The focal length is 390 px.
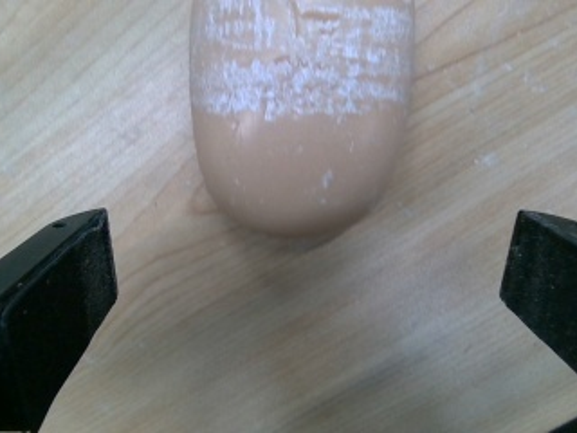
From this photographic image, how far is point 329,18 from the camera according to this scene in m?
0.09

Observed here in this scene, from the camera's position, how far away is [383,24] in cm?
9.2

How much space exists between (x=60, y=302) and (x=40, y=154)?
73 mm

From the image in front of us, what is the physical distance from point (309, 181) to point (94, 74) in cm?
7.6

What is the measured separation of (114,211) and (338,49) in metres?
0.08

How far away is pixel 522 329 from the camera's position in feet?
0.43

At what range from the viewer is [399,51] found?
95mm

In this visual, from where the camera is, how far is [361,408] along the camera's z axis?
0.442 feet

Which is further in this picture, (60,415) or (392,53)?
(60,415)

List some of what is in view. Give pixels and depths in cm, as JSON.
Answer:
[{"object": "soap", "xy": [300, 109], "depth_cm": 9.2}]

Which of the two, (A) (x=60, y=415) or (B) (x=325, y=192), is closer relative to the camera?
(B) (x=325, y=192)

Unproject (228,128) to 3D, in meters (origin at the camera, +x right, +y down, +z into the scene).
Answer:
(-0.015, -0.021, 0.094)

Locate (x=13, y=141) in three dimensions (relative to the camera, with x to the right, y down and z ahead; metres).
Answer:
(-0.087, -0.024, 0.118)

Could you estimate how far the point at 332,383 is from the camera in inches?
5.23

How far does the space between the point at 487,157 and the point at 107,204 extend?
12.0cm

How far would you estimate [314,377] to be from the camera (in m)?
0.13

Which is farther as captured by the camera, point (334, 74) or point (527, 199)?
point (527, 199)

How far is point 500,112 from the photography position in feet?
0.40
